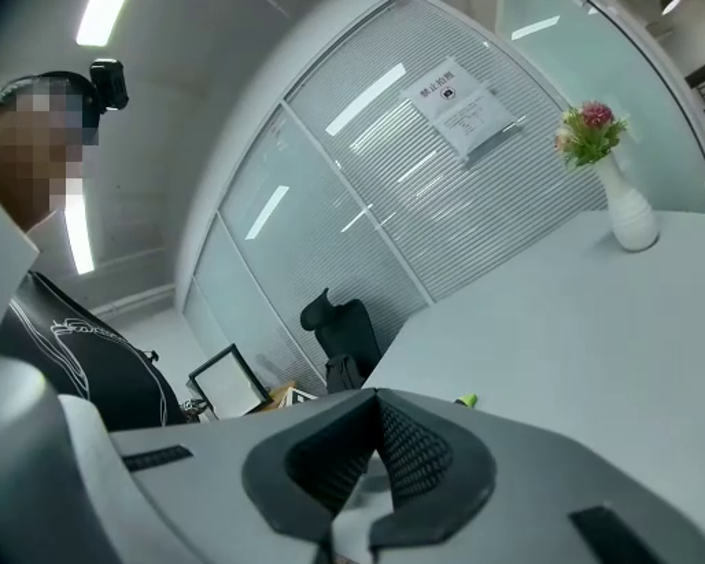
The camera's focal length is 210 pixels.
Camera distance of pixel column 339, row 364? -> 113.7 cm.
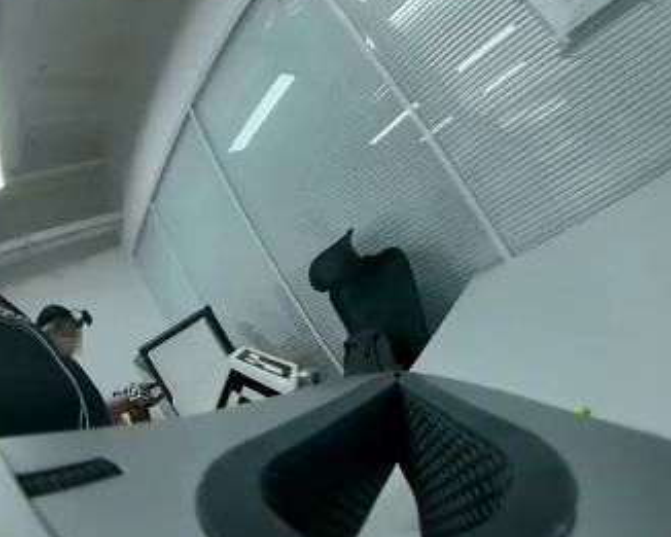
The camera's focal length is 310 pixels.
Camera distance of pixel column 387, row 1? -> 89.3 cm.
